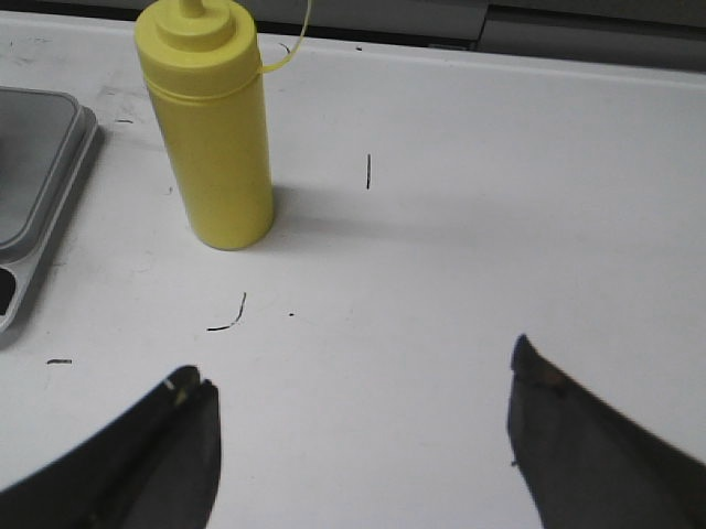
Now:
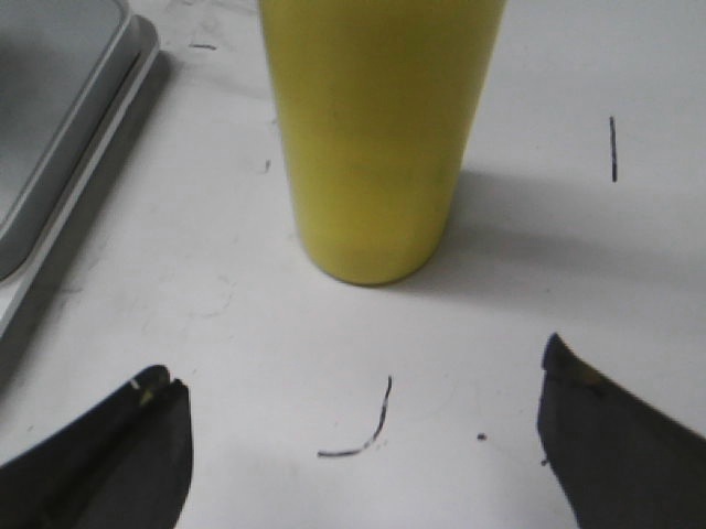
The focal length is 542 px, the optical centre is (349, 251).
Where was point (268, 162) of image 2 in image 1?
[171, 188]
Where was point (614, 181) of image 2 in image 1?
[368, 188]
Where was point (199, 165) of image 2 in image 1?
[128, 192]
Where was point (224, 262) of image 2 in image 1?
[148, 244]
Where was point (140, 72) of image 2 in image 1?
[88, 140]
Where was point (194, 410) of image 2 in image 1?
[138, 318]
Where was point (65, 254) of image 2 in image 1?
[52, 246]
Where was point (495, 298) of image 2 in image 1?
[301, 251]
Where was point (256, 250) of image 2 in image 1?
[167, 236]
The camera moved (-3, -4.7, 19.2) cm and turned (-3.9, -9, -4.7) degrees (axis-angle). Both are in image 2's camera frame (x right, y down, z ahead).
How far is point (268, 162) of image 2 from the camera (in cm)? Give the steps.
Match in image 1: (171, 188)
Lens distortion: small
With the camera's turn undone = (171, 188) rotated by (3.9, 9, 4.7) degrees = (267, 143)
Shift in y = 143 - 162 = -19 px
Pixels from centre = 143 - 251 = -108 px
Depth = (focal length * move down - pixels from centre * move ahead) / shift = (542 * (-4.7) - (-108) * 19.2) / (-19) = (-2547.4 - (-2073.6)) / (-19) = -473.8 / (-19) = 24.9 cm
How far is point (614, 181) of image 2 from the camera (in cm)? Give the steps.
Match in image 1: (368, 188)
Lens distortion: small
With the camera's turn undone = (368, 188) rotated by (3.9, 9, 4.7) degrees = (462, 154)
Shift in x = 462 - 614 = -152 px
Pixels from centre = 462 - 349 = 113 px
Depth = (focal length * move right - pixels from centre * move ahead) / shift = (542 * (-3) - 113 * 19.2) / (-152) = (-1626 - 2169.6) / (-152) = -3795.6 / (-152) = 25.0 cm
